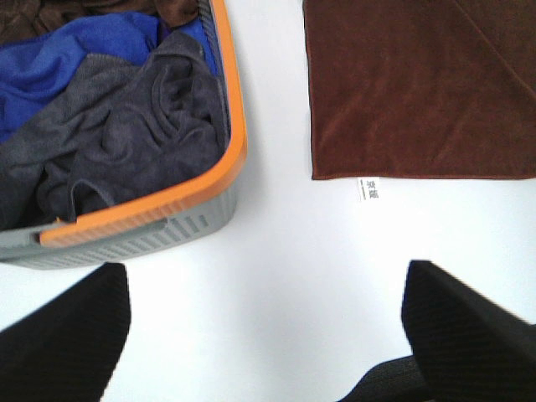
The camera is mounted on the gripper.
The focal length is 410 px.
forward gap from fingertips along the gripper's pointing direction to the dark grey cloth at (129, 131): 0.279 m
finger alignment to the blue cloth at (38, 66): 0.217 m left, then 0.034 m up
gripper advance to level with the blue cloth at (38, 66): 0.321 m
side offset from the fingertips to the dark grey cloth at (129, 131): 0.124 m left
